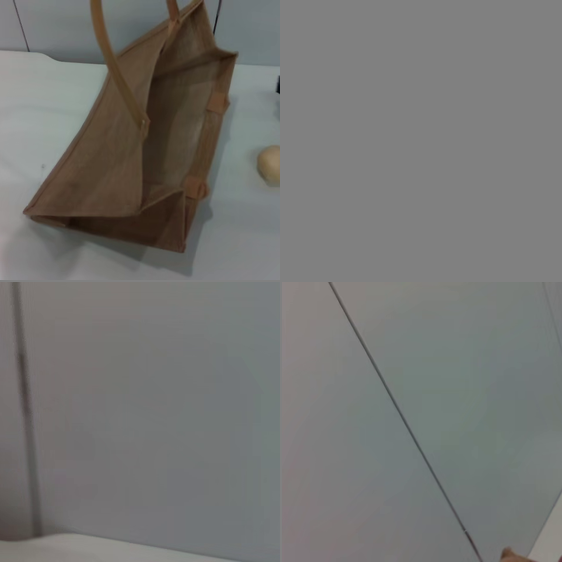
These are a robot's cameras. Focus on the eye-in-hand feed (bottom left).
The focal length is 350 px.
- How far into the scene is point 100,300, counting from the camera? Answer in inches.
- 10.2 in.
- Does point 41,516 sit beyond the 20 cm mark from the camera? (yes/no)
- Yes.
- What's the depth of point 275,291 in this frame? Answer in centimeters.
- 23.0 cm.
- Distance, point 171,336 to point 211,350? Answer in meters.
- 0.030 m.
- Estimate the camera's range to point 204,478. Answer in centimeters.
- 28.2 cm.
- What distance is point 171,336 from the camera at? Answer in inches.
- 9.9 in.
